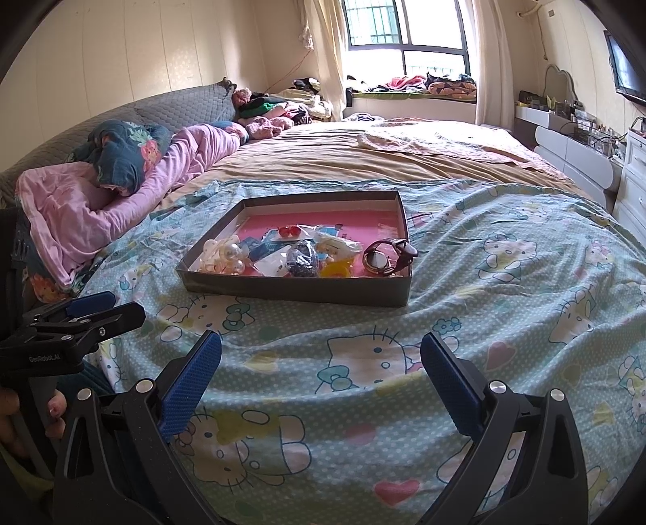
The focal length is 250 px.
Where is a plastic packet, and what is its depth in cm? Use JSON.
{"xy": [301, 256], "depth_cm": 28.0}
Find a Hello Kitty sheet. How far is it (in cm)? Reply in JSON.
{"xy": [321, 420], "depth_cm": 16.1}
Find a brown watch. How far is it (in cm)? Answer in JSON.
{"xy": [378, 263], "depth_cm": 29.6}
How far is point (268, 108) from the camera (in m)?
1.797
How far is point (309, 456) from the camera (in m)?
0.137
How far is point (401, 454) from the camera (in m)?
0.125
